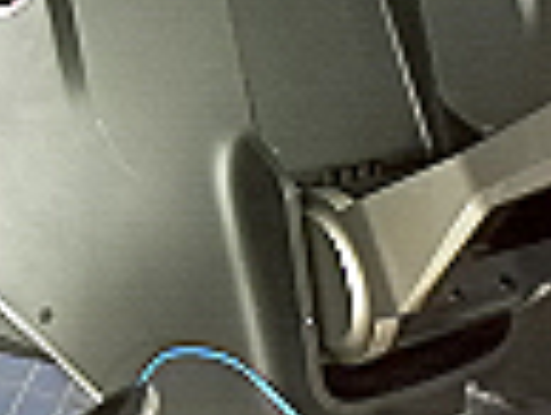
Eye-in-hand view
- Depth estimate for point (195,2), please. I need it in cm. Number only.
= 39.1
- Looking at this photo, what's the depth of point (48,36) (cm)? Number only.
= 33.9
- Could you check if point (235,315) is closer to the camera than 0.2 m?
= No
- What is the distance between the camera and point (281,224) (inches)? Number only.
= 14.4
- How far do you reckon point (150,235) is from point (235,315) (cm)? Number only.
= 8.8
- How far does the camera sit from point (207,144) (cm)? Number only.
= 38.4
